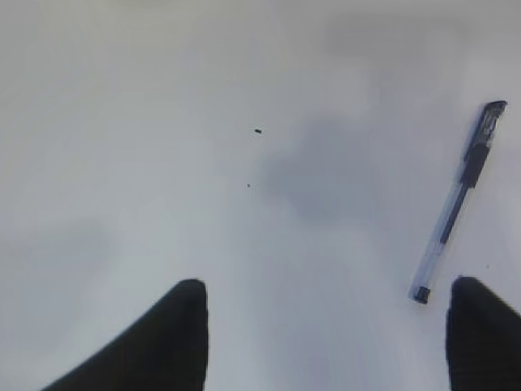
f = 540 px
Looking at this frame, should the TCP go left to align with the pen at [477, 151]? True or false?

False.

Along the approach direction, how far must the gripper still advance to reach the pen at [477, 151]? Round it. Spell it out.

Twenty-four centimetres.

